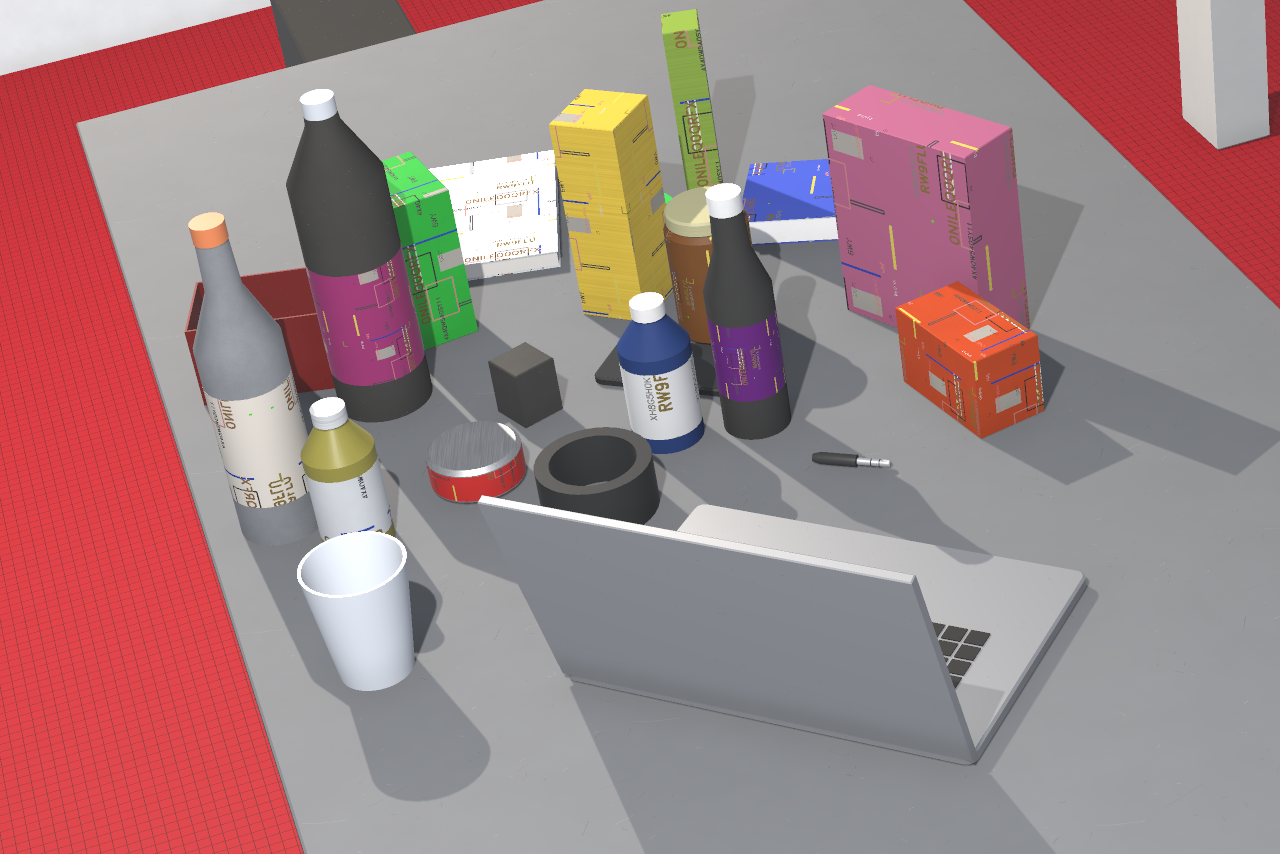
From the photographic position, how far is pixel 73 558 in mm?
4317

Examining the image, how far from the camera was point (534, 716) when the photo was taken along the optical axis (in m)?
2.299

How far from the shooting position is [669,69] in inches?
111.84

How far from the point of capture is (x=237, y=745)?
3.884 m

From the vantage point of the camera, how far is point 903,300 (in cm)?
267.5

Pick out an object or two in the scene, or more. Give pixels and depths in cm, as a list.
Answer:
- can [475,461]: 255.3 cm
- block [525,384]: 263.1 cm

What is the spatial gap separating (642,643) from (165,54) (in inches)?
148.11

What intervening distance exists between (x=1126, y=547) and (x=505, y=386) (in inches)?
23.46

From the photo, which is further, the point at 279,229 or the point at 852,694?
the point at 279,229

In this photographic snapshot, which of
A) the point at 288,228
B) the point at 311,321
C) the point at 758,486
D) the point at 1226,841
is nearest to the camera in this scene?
the point at 1226,841

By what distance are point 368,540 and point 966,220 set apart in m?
0.601

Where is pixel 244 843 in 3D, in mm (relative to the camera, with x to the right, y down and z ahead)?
(-497, 523, 3713)

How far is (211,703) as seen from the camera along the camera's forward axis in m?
3.970

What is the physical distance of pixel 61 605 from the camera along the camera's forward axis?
4.219 metres

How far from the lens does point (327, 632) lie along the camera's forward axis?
232.9 cm

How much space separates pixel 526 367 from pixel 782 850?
2.141 feet

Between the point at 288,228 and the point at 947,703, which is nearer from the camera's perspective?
the point at 947,703

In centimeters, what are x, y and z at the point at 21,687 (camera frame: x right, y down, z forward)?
(-85.1, 35.9, 406.6)
